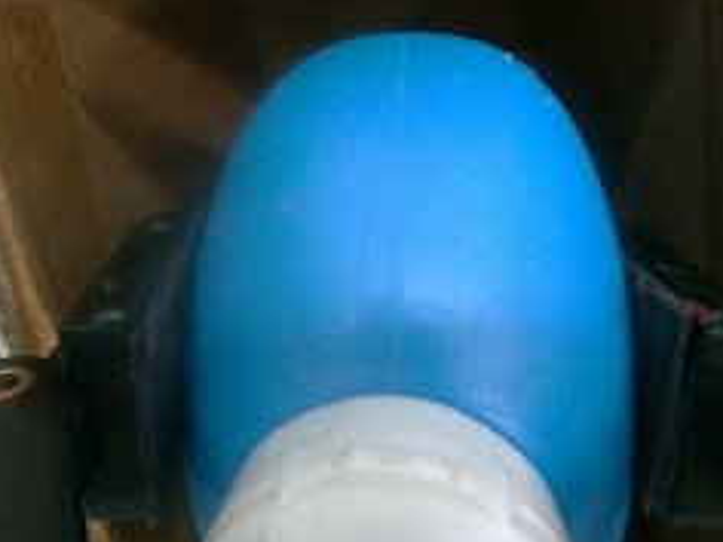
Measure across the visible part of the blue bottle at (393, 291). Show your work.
Actual span ~ 5.3 cm
Endpoints: (197, 272), (626, 315)
Span in pixels = sqrt((626 - 197)**2 + (315 - 272)**2) = 431 px
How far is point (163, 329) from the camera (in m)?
0.076
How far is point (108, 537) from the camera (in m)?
0.078
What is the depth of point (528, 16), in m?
0.205
